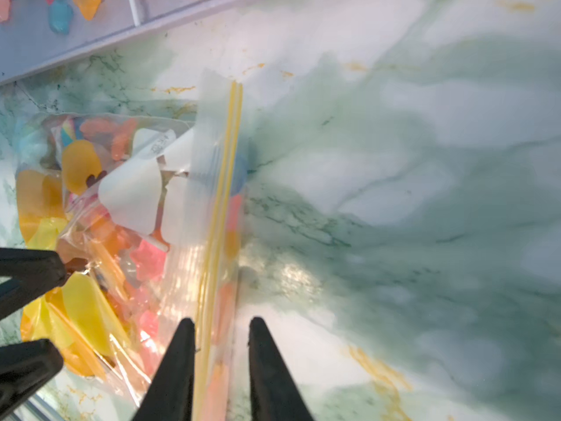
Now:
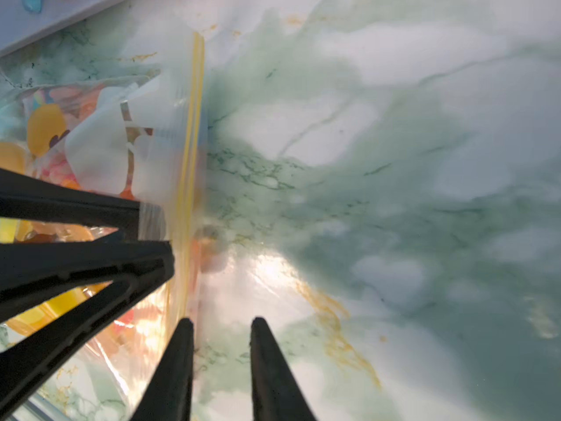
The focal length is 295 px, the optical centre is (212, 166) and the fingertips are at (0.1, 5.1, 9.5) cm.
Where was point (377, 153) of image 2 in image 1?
[452, 220]
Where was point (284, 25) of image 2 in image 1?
[345, 70]
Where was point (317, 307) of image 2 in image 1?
[373, 375]
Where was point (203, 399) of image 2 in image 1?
out of view
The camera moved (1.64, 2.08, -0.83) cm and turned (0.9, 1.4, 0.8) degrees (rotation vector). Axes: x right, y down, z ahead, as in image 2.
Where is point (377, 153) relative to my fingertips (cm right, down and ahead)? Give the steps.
In image 1: (452, 220)
Lens distortion: small
Corrected for the turn = (452, 220) rotated by (-0.9, -1.4, -0.8) degrees = (442, 220)
Shift in y = 220 - 153 = 67 px
Pixels from centre = 220 - 166 = 54 px
Depth = (focal length * move down - pixels from centre * move ahead) / shift = (295 * 2.08 - 54 * (-0.83)) / 67 = (613.6 - (-44.82)) / 67 = 658.42 / 67 = 9.8 cm
Right of the camera = (x - centre x) * depth / focal length = (377 - 212) * 9.8 / 295 = 5.5 cm
Down from the camera = (y - centre y) * depth / focal length = (153 - 166) * 9.8 / 295 = -0.4 cm
Offset = (right, down, depth) - fingertips = (5.5, -0.4, 9.8) - (0.1, 5.1, 9.5) = (5.4, -5.5, 0.3) cm
Is that point where the fingertips would close? no
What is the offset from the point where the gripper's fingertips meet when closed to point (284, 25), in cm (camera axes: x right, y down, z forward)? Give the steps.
In image 1: (345, 70)
Lens distortion: small
Corrected for the turn = (345, 70) rotated by (-0.9, -1.4, -0.8) degrees = (334, 74)
Shift in x = 334 - 284 = 50 px
Pixels from centre = 334 - 212 = 122 px
Depth = (focal length * move right - pixels from centre * move ahead) / shift = (295 * 1.64 - 122 * (-0.83)) / 50 = (483.8 - (-101.26)) / 50 = 585.06 / 50 = 11.7 cm
Right of the camera ≈ 2.8 cm
Down from the camera ≈ -5.2 cm
Offset = (right, down, depth) - fingertips = (2.8, -5.2, 11.7) - (0.1, 5.1, 9.5) = (2.7, -10.3, 2.2) cm
Is that point where the fingertips would close? no
